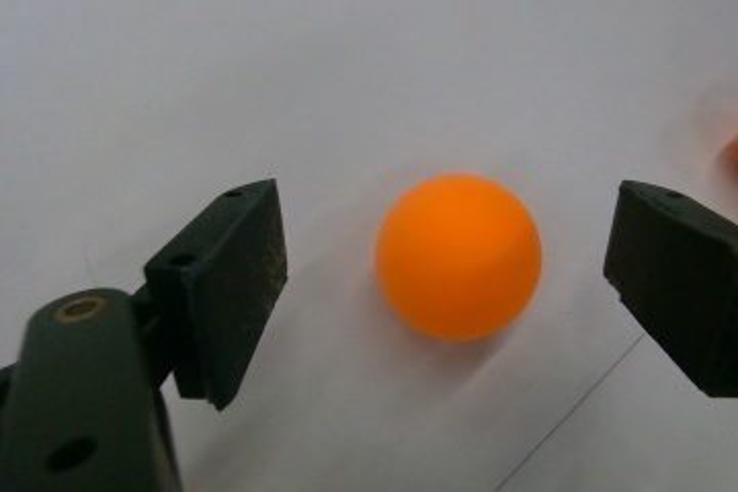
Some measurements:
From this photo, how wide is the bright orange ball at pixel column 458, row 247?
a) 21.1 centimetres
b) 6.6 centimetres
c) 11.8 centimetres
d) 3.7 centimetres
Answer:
d
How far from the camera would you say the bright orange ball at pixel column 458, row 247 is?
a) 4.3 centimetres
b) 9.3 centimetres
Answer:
b
